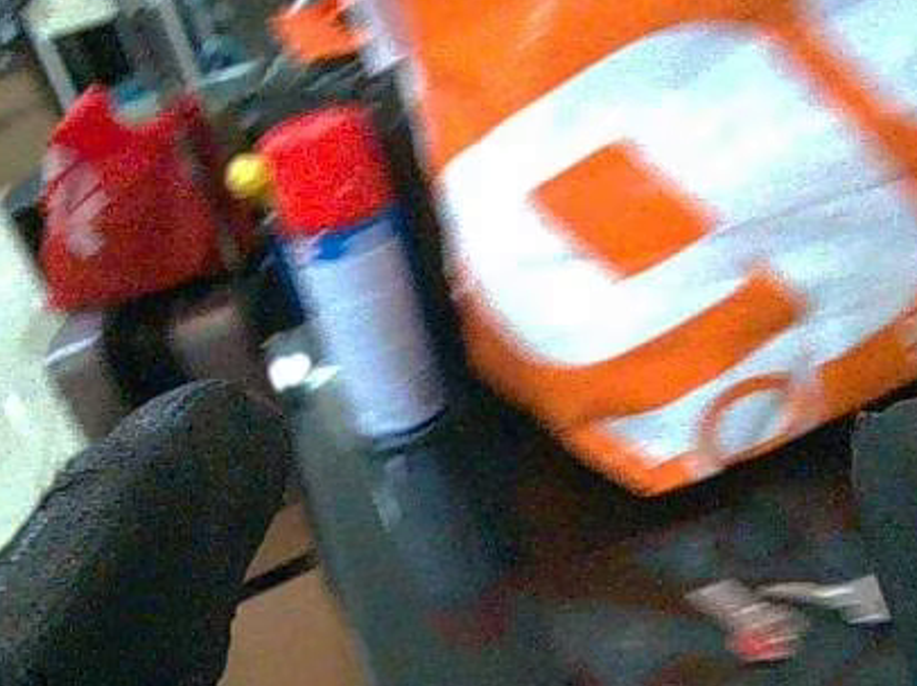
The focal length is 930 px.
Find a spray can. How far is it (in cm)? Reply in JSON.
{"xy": [337, 213], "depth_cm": 49.7}
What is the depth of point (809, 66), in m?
0.386
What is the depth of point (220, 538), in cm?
8.5
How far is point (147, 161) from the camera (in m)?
1.025
